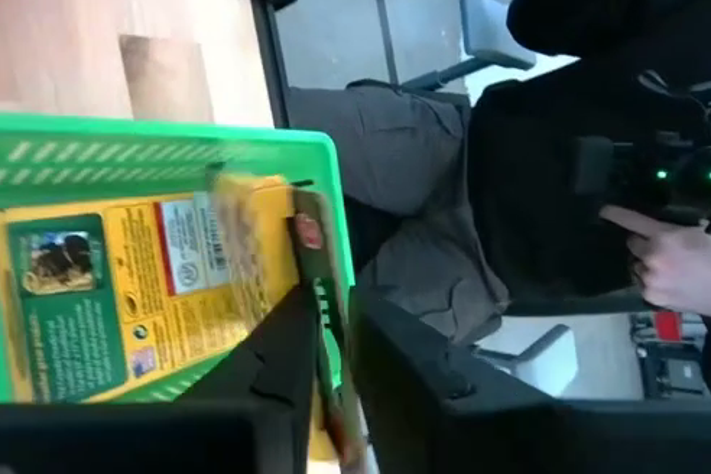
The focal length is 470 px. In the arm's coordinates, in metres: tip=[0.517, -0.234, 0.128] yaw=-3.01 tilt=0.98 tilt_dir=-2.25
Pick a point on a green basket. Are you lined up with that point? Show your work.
Green basket: pixel (33, 161)
Where the gripper would land, going straight down: (147, 314)
Error right in the image ≈ -0.046 m
Error up in the image ≈ 0.042 m
Image right, in the arm's axes = (cos(yaw), sin(yaw)) = (cos(-3.01), sin(-3.01)) = (-0.991, -0.131)
Image up, in the arm's axes = (-sin(yaw), cos(yaw)) = (0.131, -0.991)
Move = error right · image right + error up · image up = -0.046 · (-0.991, -0.131) + 0.042 · (0.131, -0.991) = (0.051, -0.036) m
Goal = tip + move = (0.517, -0.234) + (0.051, -0.036) = (0.568, -0.270) m
Length of the move = √(0.051² + (-0.036)²) = 0.062 m
Lined up (within 0.02 m)? 0.062 ≥ 0.02, so no
